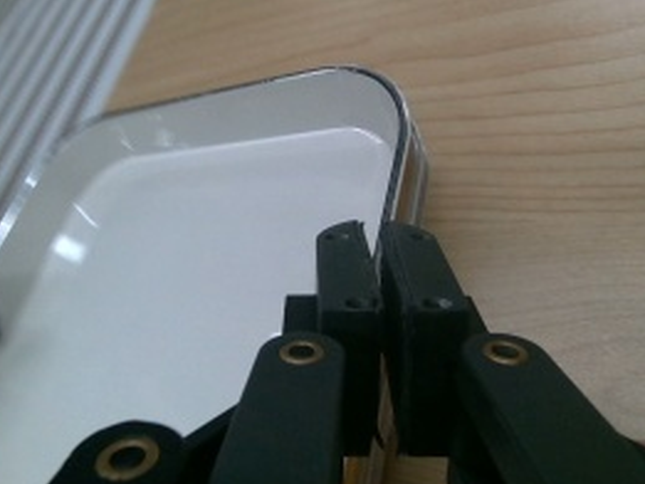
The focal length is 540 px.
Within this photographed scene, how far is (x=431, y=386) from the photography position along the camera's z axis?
7.6cm

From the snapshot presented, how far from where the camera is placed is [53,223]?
0.202 meters

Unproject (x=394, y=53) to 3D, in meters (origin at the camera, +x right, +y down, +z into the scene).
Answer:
(0.027, -0.070, 0.198)

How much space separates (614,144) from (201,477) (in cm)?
13.6

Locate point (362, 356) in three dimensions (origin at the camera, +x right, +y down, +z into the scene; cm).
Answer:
(0.6, 1.7, 7.8)

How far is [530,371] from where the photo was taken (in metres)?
0.066

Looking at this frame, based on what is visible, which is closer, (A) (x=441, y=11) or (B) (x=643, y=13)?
(B) (x=643, y=13)

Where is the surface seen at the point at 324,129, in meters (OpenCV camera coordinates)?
(0.001, -0.037, 0.178)

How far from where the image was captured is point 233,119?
7.40 inches

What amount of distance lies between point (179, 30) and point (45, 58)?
10.8 centimetres

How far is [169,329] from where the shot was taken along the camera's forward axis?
16.8cm

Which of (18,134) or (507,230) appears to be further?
(18,134)

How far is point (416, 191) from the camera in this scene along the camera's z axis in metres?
0.131

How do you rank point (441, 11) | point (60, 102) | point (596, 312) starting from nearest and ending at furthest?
point (596, 312) → point (441, 11) → point (60, 102)

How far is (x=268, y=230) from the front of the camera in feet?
0.558

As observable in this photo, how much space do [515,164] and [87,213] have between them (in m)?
0.157

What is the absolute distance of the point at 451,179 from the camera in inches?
6.31

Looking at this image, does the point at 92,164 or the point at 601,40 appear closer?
the point at 601,40

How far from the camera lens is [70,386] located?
0.171 m

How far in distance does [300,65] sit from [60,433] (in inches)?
6.19

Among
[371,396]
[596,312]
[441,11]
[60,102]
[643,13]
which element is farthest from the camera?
[60,102]

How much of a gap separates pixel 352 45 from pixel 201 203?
8.6cm

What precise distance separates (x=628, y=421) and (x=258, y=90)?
0.137 m
